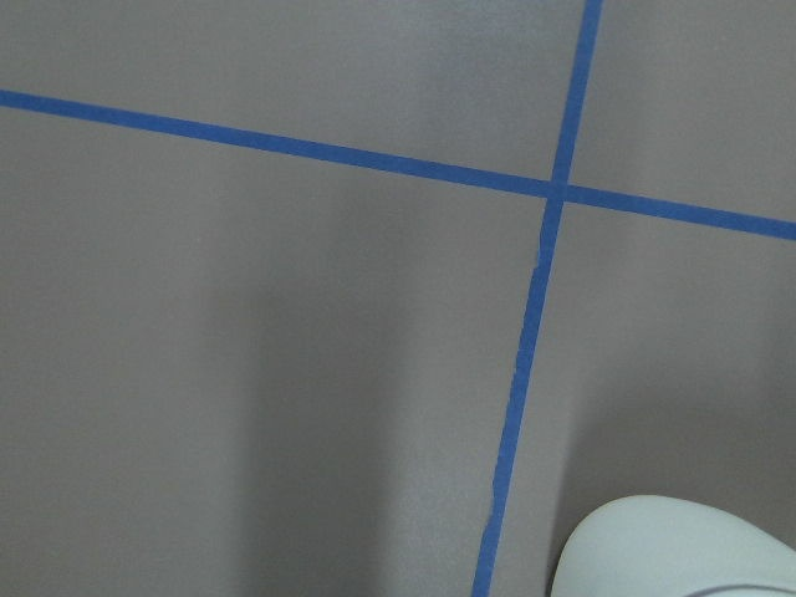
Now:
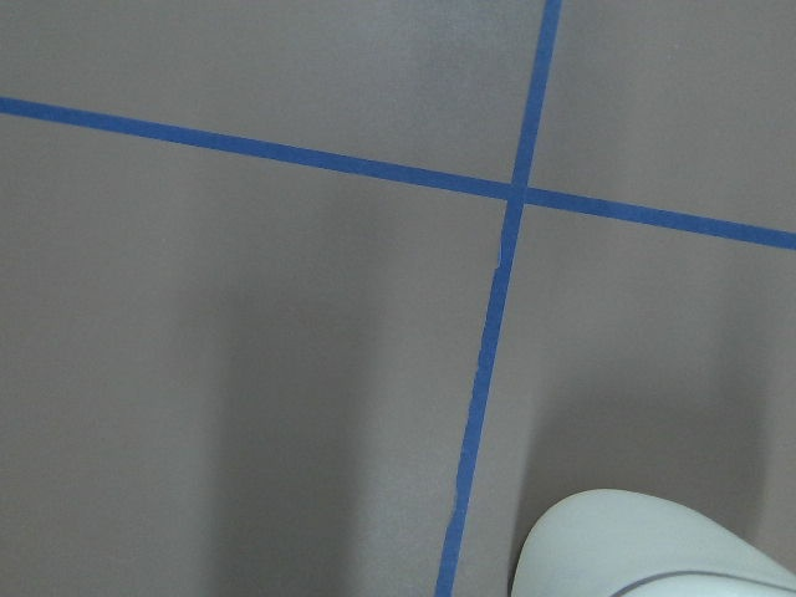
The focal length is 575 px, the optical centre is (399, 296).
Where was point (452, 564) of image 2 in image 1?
[488, 568]
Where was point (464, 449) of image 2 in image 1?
[501, 452]
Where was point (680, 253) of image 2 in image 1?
[727, 252]
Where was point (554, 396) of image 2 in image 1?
[594, 399]
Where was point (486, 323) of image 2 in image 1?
[525, 324]
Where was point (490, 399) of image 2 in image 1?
[528, 402]
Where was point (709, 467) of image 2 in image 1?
[756, 473]
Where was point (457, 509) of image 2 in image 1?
[493, 513]
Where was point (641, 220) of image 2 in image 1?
[686, 219]
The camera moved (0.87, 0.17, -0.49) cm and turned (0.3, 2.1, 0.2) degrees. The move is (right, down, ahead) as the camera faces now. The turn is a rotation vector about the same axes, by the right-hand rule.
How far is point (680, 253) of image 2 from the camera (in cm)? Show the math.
Same point in image 1: (727, 252)
Lens distortion: small
Corrected for the turn = (727, 252) rotated by (-0.3, -2.1, -0.2) degrees = (699, 255)
Parallax in x = 699 - 680 = 19 px
Pixels from centre = 699 - 399 = 300 px
Depth = (focal length · move right - pixels from centre · move ahead) / parallax = (575 · 0.87 - 300 · (-0.49)) / 19 = (500.25 - (-147)) / 19 = 647.25 / 19 = 34.1 cm
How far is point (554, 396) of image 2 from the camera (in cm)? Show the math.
Same point in image 1: (594, 399)
Lens distortion: small
Corrected for the turn = (594, 399) rotated by (-0.3, -2.1, -0.2) degrees = (571, 400)
Parallax in x = 571 - 554 = 17 px
Pixels from centre = 571 - 399 = 172 px
Depth = (focal length · move right - pixels from centre · move ahead) / parallax = (575 · 0.87 - 172 · (-0.49)) / 17 = (500.25 - (-84.28)) / 17 = 584.53 / 17 = 34.4 cm
